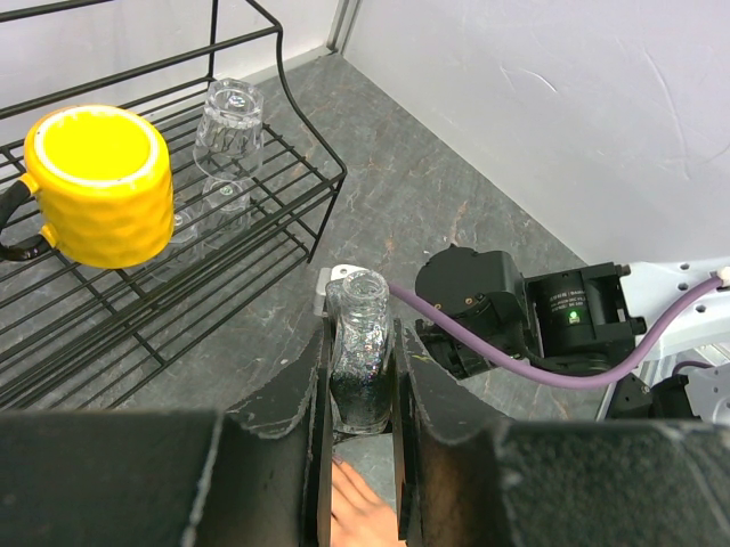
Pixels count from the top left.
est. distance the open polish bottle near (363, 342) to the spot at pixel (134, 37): 569 mm
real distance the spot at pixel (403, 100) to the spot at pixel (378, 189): 271 mm
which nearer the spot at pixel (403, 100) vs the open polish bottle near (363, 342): the open polish bottle near (363, 342)
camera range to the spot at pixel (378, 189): 679 mm
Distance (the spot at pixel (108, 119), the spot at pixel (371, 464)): 393 mm
